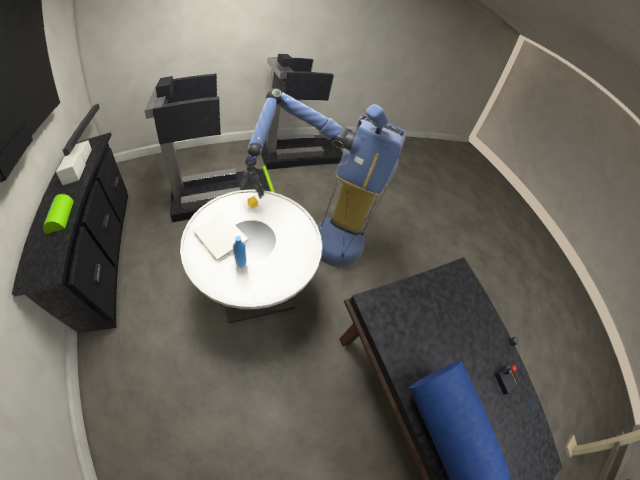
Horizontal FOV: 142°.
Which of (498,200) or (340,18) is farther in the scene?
(498,200)

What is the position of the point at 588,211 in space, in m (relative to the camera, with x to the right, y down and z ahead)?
(5.995, -0.636, 3.492)

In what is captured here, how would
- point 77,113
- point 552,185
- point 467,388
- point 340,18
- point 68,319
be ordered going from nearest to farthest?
point 467,388, point 68,319, point 77,113, point 340,18, point 552,185

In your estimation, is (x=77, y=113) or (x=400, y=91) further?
(x=400, y=91)

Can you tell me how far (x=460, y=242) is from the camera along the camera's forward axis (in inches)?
125.65

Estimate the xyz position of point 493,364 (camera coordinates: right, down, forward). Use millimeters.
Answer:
(1218, 874, 1379)

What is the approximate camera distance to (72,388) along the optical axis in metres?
1.19

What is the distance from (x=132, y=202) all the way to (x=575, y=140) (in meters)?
8.27

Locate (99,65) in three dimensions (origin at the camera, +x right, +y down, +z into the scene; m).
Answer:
(-2.762, -2.186, 1.842)

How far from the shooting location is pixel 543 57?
335.0 centimetres

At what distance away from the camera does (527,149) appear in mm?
4728

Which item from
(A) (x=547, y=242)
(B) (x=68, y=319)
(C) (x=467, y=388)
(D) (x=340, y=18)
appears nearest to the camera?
(C) (x=467, y=388)

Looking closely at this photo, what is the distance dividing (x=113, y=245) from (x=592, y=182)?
8.21 metres

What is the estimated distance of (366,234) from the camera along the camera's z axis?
9.666 ft

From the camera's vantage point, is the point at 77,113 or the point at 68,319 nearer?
the point at 68,319

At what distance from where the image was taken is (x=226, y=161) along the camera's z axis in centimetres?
331.7

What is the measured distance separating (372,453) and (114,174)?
365.5cm

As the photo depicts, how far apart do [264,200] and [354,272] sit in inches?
46.71

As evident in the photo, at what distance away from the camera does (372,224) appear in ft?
10.05

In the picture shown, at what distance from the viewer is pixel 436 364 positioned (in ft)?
4.42

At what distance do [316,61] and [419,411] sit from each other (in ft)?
13.36

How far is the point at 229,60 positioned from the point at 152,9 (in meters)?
1.29

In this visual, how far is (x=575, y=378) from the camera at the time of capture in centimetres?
206.0
